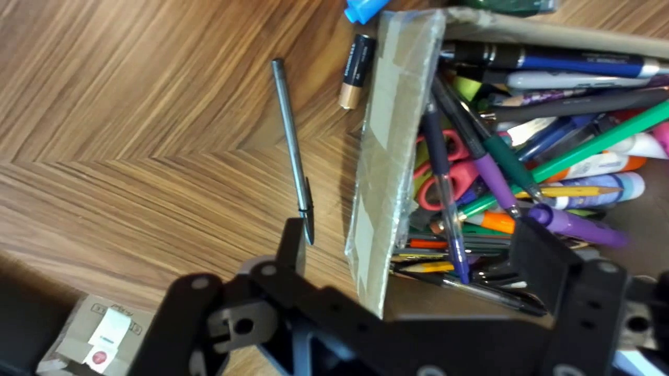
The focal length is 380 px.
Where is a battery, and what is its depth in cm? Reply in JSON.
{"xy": [357, 70], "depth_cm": 25.8}
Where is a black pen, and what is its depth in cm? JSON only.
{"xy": [294, 149], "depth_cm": 28.4}
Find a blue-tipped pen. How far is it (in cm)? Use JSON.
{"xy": [447, 198], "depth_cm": 24.9}
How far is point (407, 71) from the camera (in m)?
0.19
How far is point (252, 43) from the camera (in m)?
0.25
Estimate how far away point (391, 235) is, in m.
0.21
